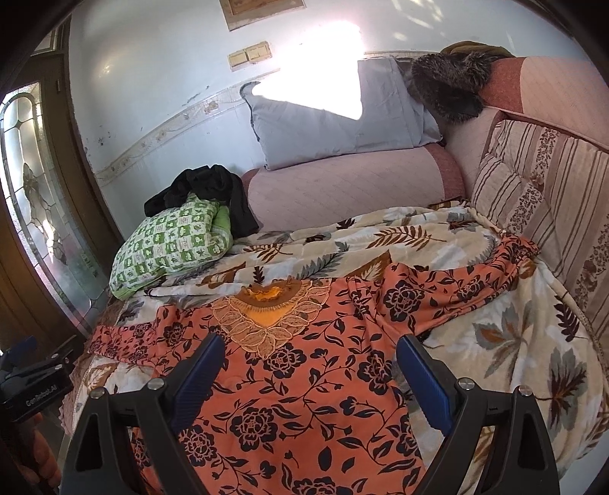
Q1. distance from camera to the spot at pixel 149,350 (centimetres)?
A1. 45.5 cm

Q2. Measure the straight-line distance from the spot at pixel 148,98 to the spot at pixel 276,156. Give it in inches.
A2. 30.9 in

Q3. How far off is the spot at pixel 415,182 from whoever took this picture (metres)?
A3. 0.632 m

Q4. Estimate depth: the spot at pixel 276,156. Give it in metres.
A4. 0.750 m

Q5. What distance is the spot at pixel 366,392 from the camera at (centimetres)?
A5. 29.3 cm

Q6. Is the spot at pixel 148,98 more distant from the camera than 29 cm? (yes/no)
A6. yes

